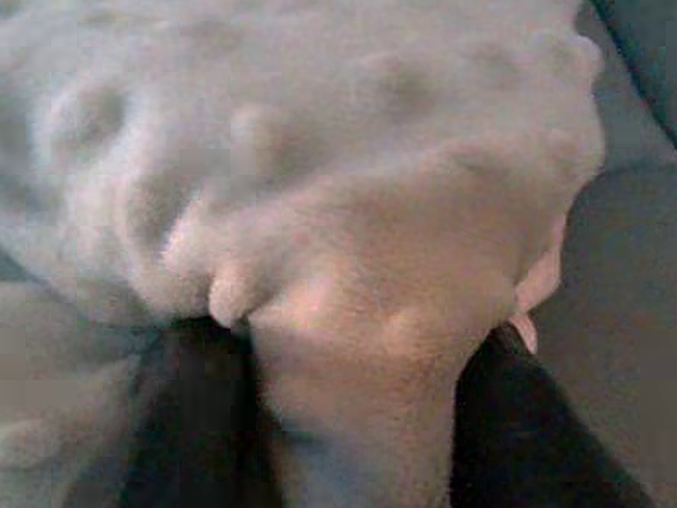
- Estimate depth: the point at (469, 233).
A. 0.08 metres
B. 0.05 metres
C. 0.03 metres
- A
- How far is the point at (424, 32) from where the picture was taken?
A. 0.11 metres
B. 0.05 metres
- A
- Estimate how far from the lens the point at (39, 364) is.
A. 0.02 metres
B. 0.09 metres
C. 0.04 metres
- B
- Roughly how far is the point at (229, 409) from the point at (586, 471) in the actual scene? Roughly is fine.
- 0.04 metres
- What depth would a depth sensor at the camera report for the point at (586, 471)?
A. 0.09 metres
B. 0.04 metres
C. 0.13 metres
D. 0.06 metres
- D
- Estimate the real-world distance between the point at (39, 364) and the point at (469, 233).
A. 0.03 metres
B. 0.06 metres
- B
